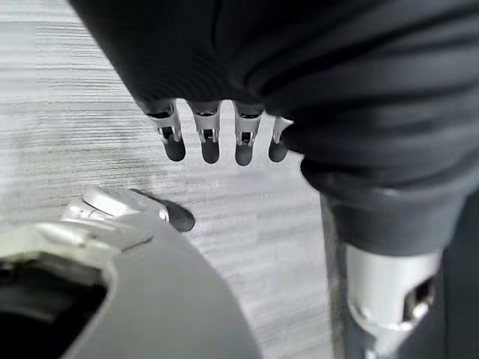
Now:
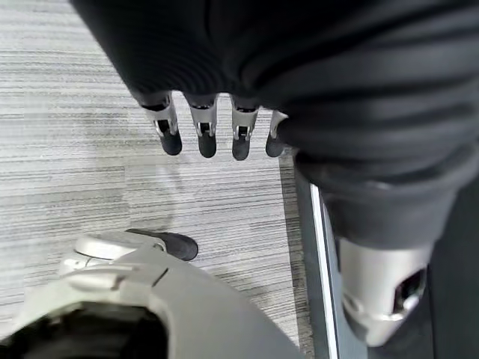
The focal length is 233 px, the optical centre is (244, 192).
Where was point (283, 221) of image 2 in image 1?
hidden
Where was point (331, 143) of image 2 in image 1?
on the gripper
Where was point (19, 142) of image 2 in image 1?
[62, 32]
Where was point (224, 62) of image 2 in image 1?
on the gripper
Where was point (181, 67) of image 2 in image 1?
on the gripper
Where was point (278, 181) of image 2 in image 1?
hidden
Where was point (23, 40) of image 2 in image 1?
out of view
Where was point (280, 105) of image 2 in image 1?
on the gripper
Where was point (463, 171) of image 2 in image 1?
moved
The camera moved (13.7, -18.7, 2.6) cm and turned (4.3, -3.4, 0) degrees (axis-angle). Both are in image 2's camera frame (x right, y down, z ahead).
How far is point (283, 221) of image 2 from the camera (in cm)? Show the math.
Match in image 1: hidden, so can't triangulate
Estimated depth ≈ 65.0 cm
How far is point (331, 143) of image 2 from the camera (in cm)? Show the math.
Match in image 1: it moves with the camera, so can't triangulate
Estimated depth ≈ 6.5 cm
